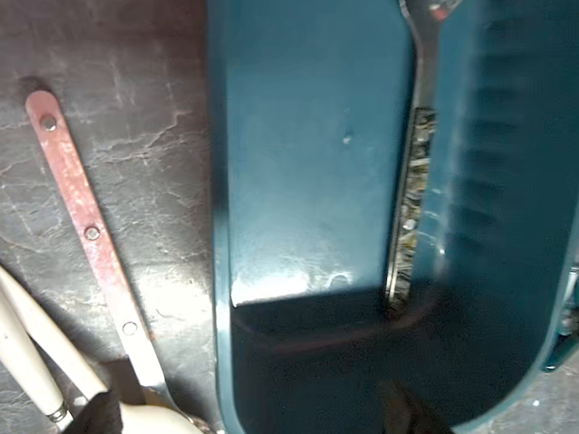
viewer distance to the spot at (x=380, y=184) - 219 millimeters
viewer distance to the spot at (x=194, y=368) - 216 millimeters
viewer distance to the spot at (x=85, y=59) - 152 millimeters
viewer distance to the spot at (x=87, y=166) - 165 millimeters
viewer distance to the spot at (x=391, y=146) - 214 millimeters
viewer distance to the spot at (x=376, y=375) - 228 millimeters
